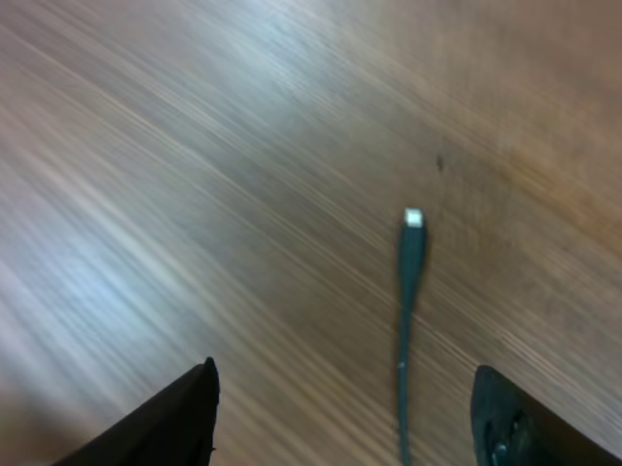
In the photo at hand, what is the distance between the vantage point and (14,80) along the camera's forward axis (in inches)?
10.27

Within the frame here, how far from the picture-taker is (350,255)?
208 mm

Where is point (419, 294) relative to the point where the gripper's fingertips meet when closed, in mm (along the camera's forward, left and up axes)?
(105, -45, 5)

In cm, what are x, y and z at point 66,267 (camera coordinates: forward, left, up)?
(24.9, 13.8, -2.0)

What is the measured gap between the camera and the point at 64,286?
24.9 centimetres

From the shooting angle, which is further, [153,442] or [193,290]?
[193,290]

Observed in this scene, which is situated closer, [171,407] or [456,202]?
[171,407]

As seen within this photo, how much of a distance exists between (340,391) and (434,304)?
0.209 ft

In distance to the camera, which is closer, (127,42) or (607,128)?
(607,128)

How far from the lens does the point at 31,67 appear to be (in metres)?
0.258

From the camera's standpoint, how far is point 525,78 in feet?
0.620

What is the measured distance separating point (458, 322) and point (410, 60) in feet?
0.426

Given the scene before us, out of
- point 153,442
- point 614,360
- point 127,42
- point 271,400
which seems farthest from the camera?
point 127,42

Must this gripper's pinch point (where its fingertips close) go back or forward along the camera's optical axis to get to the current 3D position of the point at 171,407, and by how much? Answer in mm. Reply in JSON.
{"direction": "back", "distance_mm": 21}

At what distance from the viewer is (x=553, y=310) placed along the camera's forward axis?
0.602 feet

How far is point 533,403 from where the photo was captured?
0.071 m

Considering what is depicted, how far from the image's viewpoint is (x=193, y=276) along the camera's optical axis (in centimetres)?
22.9

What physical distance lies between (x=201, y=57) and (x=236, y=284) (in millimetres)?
123

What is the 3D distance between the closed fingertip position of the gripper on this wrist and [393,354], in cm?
11.4

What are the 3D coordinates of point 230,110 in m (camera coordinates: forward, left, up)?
(0.226, 0.042, 0.065)

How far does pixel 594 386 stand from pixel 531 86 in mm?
141

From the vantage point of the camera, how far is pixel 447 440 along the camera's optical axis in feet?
0.637

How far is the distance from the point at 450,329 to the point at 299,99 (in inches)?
5.39

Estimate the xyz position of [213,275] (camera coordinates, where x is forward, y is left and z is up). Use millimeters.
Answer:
(226, 51, -22)

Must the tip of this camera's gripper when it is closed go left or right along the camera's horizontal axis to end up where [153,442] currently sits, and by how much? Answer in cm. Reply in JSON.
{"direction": "left", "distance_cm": 3.2}

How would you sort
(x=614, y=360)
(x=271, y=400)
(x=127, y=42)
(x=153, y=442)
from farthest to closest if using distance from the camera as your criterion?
(x=127, y=42)
(x=271, y=400)
(x=614, y=360)
(x=153, y=442)
